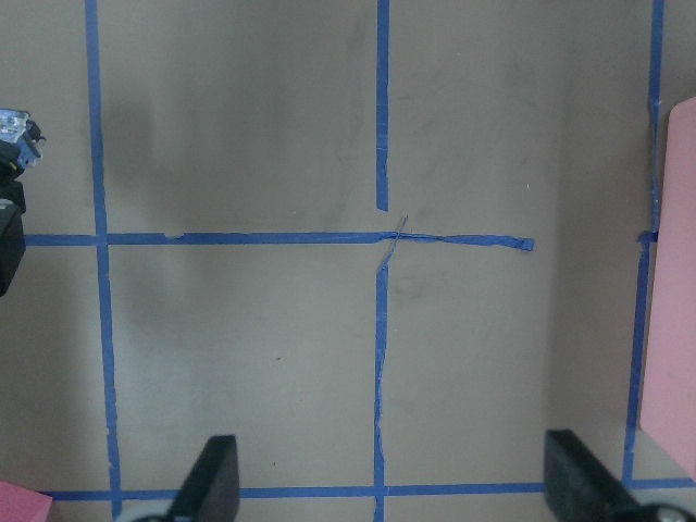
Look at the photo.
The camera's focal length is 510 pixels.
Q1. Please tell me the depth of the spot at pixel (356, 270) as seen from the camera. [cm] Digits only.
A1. 44.6

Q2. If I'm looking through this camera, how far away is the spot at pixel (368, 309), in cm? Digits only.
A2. 45.1

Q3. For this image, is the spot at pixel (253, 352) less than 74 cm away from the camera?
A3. Yes.

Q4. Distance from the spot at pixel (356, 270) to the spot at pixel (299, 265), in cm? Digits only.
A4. 5.0

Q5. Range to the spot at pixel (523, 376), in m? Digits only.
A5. 0.463

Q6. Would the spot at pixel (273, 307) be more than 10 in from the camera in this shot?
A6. Yes.

